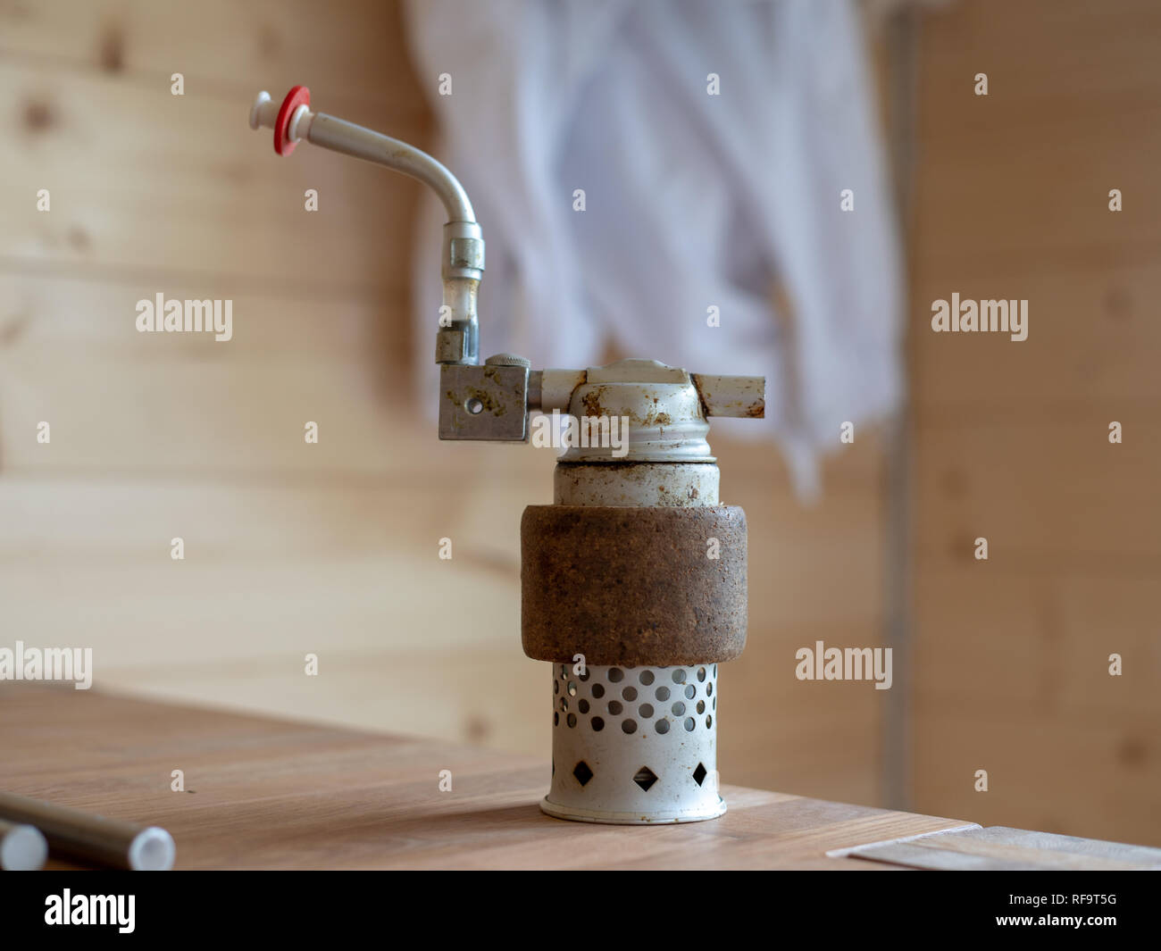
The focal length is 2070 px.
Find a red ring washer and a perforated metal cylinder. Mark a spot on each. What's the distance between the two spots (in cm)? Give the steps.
Red ring washer: pixel (286, 117), depth ≈ 63.0 cm
Perforated metal cylinder: pixel (634, 743), depth ≈ 61.0 cm
Offset in the image plane ≈ 21.5 cm
Depth offset = 63.0 − 61.0 = 2.0 cm
Distance = √(offset in the image plane² + depth offset²) = √(21.5² + 2.0²) = 21.6 cm
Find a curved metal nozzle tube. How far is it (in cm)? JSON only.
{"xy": [417, 167], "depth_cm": 62.9}
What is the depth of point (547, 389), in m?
0.620
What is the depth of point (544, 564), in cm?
61.5
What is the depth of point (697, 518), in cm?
61.0
